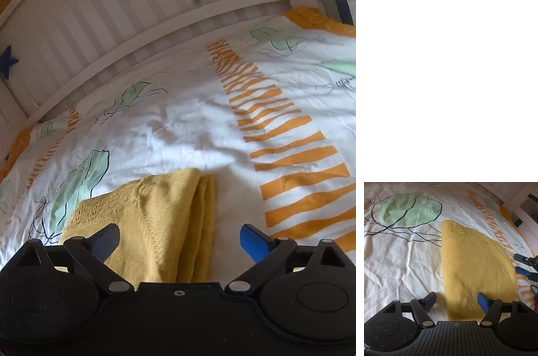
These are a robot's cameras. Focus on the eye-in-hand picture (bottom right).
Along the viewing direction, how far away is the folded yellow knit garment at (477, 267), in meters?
Close to 0.173 m.
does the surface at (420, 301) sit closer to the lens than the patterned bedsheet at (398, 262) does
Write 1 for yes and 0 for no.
1
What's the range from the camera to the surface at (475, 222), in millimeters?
That's 339 mm.
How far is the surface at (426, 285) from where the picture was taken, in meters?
Estimated at 0.146 m.
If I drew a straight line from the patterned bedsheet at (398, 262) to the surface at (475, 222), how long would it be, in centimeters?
Approximately 30.9 cm.
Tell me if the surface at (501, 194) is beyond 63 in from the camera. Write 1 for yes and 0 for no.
0
